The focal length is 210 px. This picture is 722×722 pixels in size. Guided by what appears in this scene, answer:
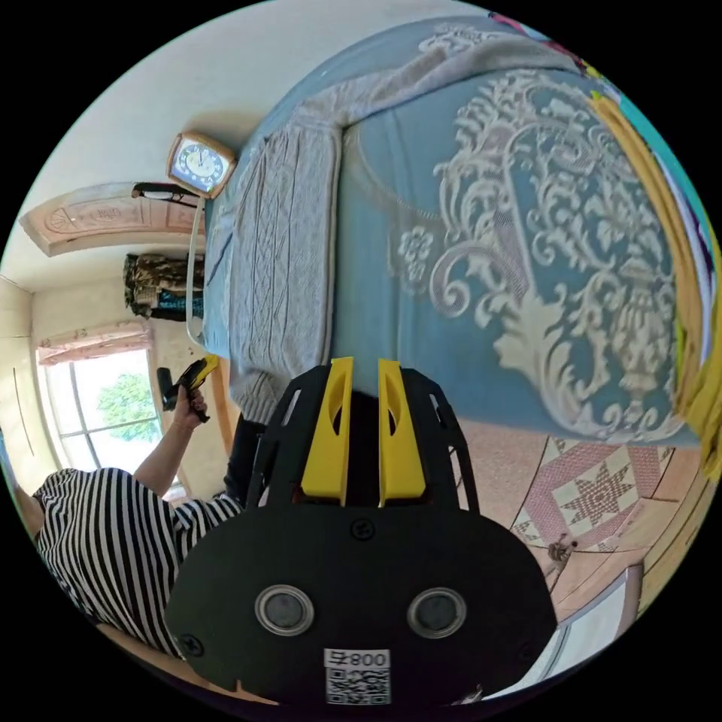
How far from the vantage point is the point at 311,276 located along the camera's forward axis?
0.923ft

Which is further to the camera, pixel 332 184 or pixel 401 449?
pixel 332 184

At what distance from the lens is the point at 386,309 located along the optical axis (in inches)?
8.72

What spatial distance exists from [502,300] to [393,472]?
0.535 ft

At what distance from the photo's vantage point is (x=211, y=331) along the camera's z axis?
0.762 m

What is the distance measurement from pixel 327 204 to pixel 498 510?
1.066 m

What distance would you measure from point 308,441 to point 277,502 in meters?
0.025

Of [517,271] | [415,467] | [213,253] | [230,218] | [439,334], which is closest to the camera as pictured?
[415,467]

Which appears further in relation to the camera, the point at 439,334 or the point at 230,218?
the point at 230,218

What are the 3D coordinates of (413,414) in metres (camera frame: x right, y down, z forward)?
(0.021, 0.019, 0.084)

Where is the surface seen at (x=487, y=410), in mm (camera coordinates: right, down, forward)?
(114, 39, 172)

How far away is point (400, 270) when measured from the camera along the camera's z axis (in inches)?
8.11

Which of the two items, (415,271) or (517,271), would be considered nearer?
(517,271)

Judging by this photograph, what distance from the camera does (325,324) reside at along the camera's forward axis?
266mm

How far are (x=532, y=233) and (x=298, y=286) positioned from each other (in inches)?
12.02

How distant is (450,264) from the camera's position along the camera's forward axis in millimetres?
174

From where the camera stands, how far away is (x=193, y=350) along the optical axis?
2181 millimetres

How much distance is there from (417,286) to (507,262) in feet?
0.290

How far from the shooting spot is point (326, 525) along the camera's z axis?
0.045 meters

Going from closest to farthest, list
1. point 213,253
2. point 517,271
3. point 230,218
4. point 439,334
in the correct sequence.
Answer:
1. point 517,271
2. point 439,334
3. point 230,218
4. point 213,253

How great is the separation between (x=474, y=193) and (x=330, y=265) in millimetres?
189

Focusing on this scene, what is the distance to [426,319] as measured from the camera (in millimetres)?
196

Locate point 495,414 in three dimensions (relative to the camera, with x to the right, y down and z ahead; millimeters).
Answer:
(122, 43, 169)
